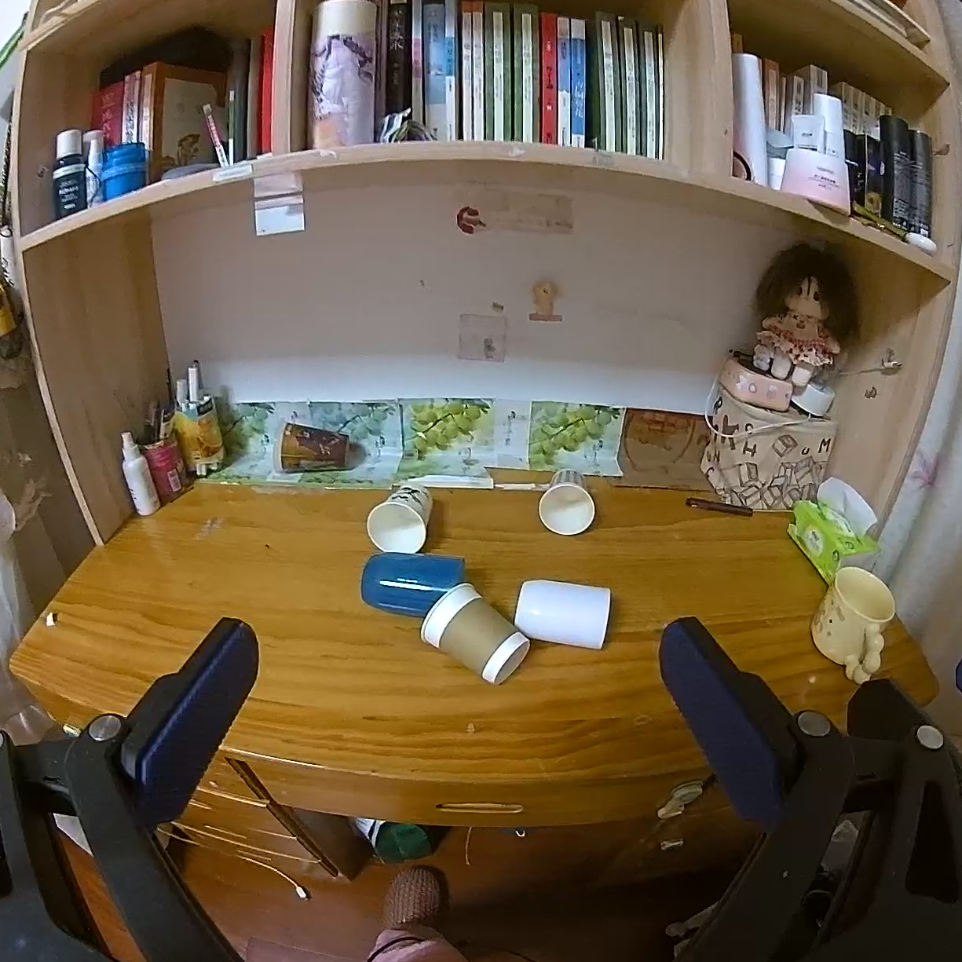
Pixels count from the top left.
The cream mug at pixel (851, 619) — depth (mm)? 369
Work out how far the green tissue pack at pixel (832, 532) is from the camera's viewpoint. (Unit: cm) 50.7
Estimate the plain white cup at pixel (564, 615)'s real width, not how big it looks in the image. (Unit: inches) 2.4
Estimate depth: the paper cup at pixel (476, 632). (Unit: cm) 41.6
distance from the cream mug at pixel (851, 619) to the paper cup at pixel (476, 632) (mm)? 406
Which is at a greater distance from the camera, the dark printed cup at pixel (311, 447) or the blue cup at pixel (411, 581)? dark printed cup
